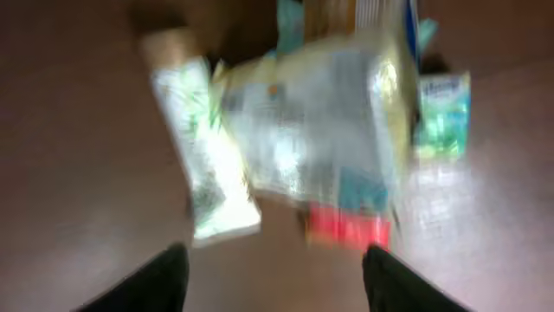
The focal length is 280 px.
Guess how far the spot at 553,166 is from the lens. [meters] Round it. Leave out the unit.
0.29
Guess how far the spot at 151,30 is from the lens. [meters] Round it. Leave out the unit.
0.28
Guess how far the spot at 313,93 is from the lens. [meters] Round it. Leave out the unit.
0.20
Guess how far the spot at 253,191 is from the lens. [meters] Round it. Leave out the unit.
0.32
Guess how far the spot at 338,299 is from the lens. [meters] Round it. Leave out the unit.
0.36
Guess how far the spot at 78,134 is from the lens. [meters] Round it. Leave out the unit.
0.32
